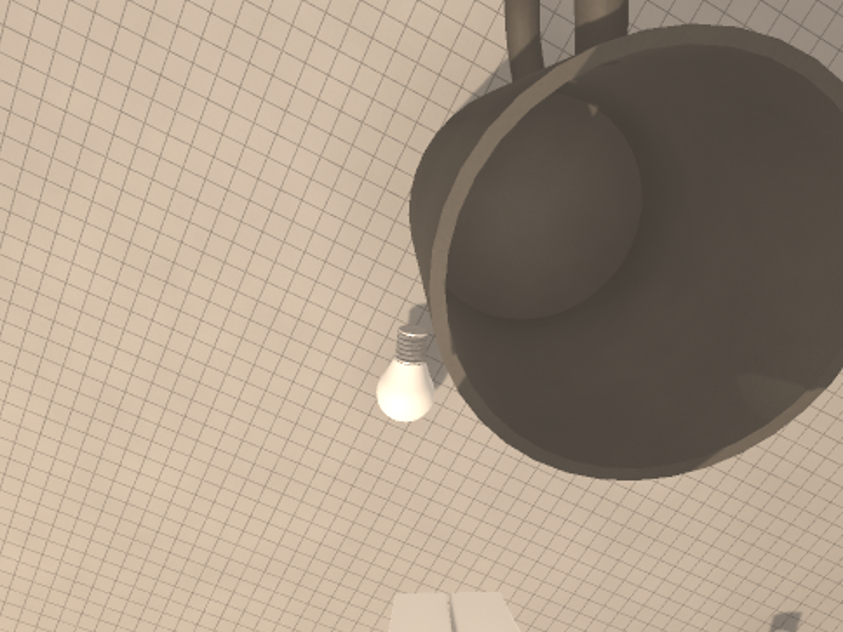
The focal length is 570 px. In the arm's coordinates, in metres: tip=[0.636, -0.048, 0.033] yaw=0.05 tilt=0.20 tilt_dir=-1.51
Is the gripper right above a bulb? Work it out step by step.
Bulb: pixel (406, 378)
Spot straight below the gripper: (419, 390)
Error right in the picture ≈ -0.005 m
Error up in the picture ≈ 0.004 m
Picture right, in the arm's axes = (cos(yaw), sin(yaw)) = (cos(0.05), sin(0.05)) = (0.999, 0.050)
Picture up, in the arm's axes = (-sin(yaw), cos(yaw)) = (-0.050, 0.999)
Move = error right · picture right + error up · picture up = -0.005 · (0.999, 0.050) + 0.004 · (-0.050, 0.999) = (-0.005, 0.004) m
Target = tip + move = (0.636, -0.048) + (-0.005, 0.004) = (0.631, -0.044) m
Length of the move = √((-0.005)² + 0.004²) = 0.006 m
Lined up (within 0.02 m)? 0.006 < 0.02, so yes
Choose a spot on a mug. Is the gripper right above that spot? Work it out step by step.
Mug: pixel (638, 242)
Spot straight below the gripper: (419, 390)
Error right in the picture ≈ 0.080 m
Error up in the picture ≈ 0.052 m
Picture right, in the arm's axes = (cos(yaw), sin(yaw)) = (cos(0.05), sin(0.05)) = (0.999, 0.050)
Picture up, in the arm's axes = (-sin(yaw), cos(yaw)) = (-0.050, 0.999)
Move = error right · picture right + error up · picture up = 0.080 · (0.999, 0.050) + 0.052 · (-0.050, 0.999) = (0.077, 0.056) m
Target = tip + move = (0.636, -0.048) + (0.077, 0.056) = (0.713, 0.008) m
Length of the move = √(0.077² + 0.056²) = 0.095 m
Lined up (within 0.02 m)? 0.095 ≥ 0.02, so no
